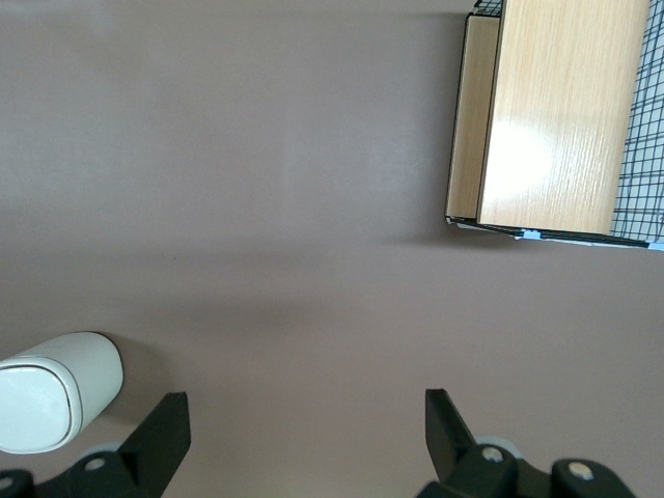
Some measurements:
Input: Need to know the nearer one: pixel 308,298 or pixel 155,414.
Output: pixel 155,414
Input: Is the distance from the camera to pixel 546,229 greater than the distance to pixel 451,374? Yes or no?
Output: no
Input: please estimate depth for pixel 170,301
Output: 639 millimeters
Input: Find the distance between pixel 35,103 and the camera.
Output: 602 millimeters
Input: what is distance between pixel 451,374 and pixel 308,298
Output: 265 millimeters
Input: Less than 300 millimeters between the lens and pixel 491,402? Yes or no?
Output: no
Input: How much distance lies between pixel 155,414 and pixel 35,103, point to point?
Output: 685 millimeters
